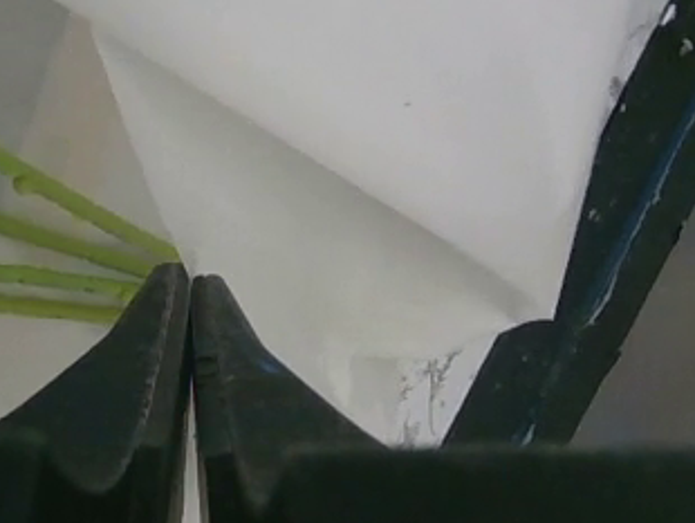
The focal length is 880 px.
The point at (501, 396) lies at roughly 453 millimeters from the camera.
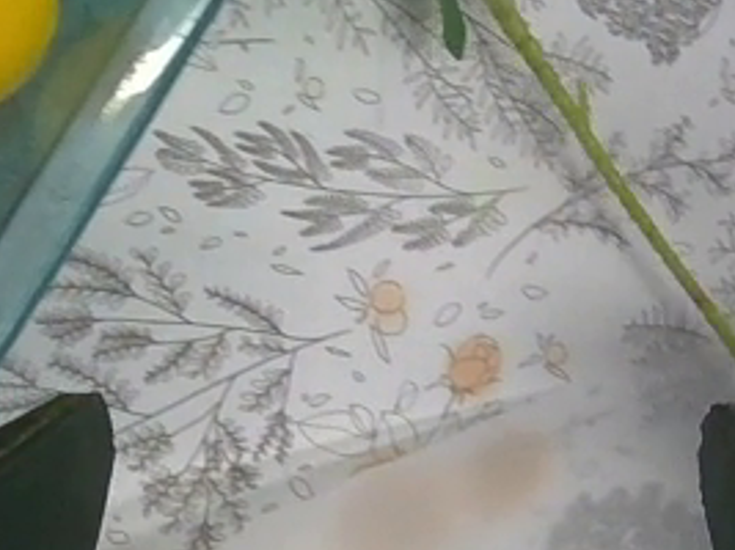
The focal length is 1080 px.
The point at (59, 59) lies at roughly 292 millimeters from the camera.
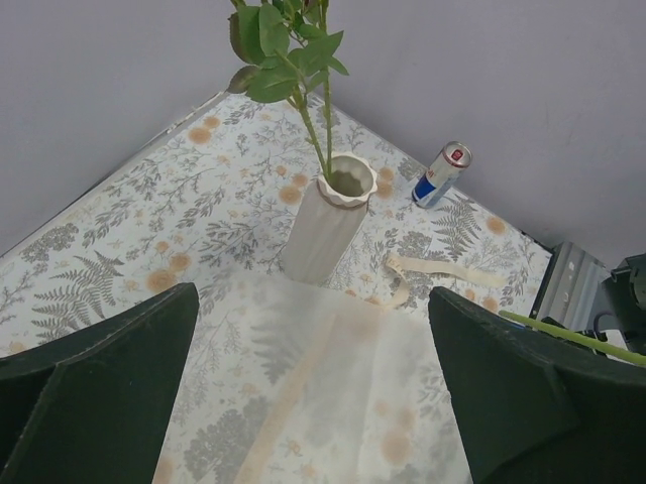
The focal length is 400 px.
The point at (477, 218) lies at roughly 778 millimeters from the camera.
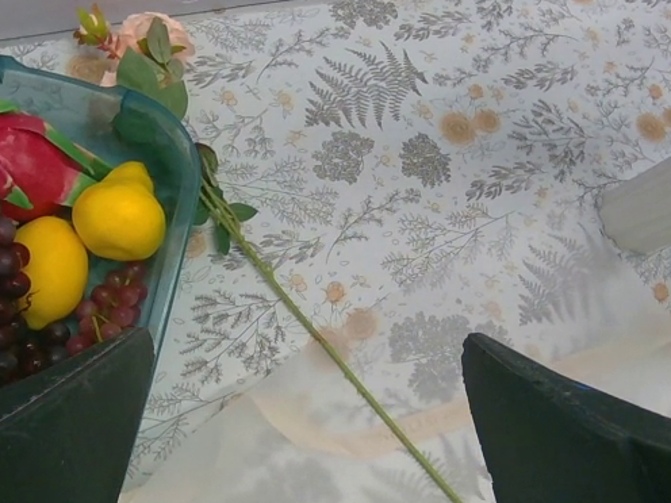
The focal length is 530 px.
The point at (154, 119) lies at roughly 426 millimeters from the camera.
